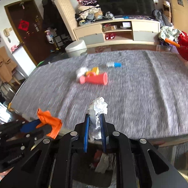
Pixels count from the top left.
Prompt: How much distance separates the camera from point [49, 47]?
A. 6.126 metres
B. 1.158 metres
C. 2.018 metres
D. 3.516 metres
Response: C

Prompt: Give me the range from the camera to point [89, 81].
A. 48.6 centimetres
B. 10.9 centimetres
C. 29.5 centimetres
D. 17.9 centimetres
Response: C

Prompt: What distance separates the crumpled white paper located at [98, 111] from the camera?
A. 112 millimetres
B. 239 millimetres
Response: A

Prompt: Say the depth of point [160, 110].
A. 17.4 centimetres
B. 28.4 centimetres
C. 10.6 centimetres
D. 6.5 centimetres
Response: A

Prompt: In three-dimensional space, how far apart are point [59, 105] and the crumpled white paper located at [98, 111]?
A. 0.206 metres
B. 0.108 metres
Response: A

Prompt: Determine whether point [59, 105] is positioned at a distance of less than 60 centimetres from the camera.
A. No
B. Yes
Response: B

